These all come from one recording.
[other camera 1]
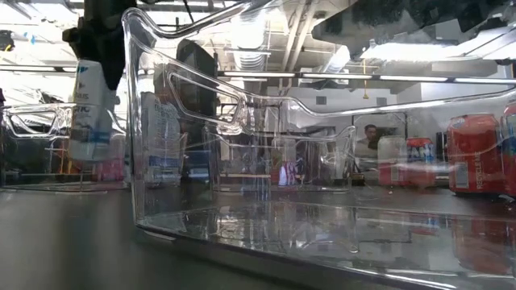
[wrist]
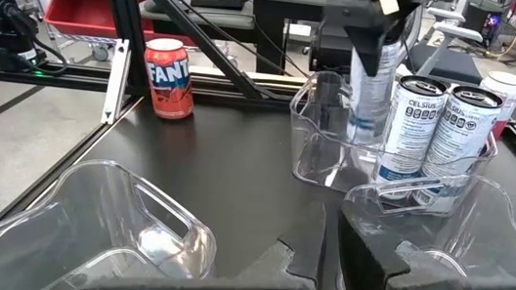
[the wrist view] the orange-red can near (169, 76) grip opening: 6.3 cm
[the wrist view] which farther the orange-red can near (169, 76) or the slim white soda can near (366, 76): the orange-red can
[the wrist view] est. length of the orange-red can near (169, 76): 13.0 cm
